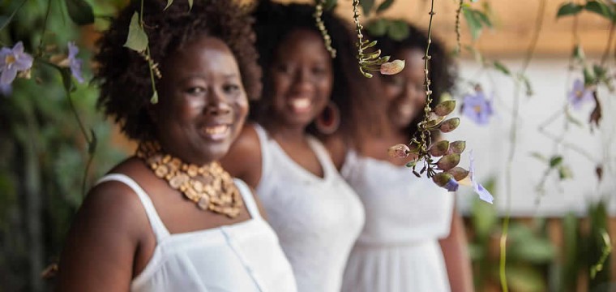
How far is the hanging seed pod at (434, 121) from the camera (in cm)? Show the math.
Edges: (425, 127), (444, 116)
True size ≈ 2.4 cm
Size in the image = √((444 - 425)² + (127 - 116)²) = 22 px
Focal length ≈ 790 px
Depth = focal length × true size / size in the image = 790 × 2.4 / 22 = 86.2 cm
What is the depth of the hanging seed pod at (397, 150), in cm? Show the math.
Edges: (388, 150), (410, 150)
True size ≈ 2.3 cm
Size in the image = 410 - 388 = 22 px
Depth = focal length × true size / size in the image = 790 × 2.3 / 22 = 82.6 cm
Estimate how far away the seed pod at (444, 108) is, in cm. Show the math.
Edges: (434, 112), (455, 101)
True size ≈ 2.6 cm
Size in the image = √((455 - 434)² + (112 - 101)²) = 24 px
Depth = focal length × true size / size in the image = 790 × 2.6 / 24 = 85.6 cm
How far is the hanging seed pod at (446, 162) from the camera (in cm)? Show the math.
Edges: (437, 167), (460, 155)
True size ≈ 2.7 cm
Size in the image = √((460 - 437)² + (167 - 155)²) = 26 px
Depth = focal length × true size / size in the image = 790 × 2.7 / 26 = 82.0 cm
